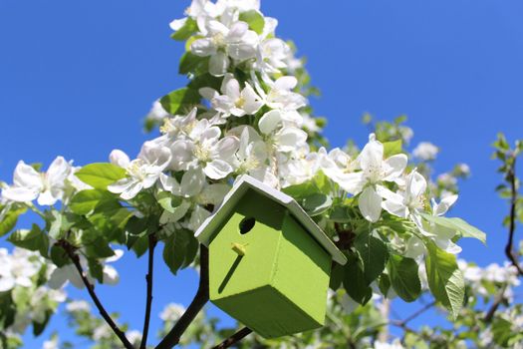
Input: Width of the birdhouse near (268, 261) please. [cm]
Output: approximately 7.0 cm
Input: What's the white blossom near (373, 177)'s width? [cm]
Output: approximately 4.3 cm
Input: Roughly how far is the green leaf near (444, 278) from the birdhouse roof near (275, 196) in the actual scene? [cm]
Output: approximately 12.2 cm
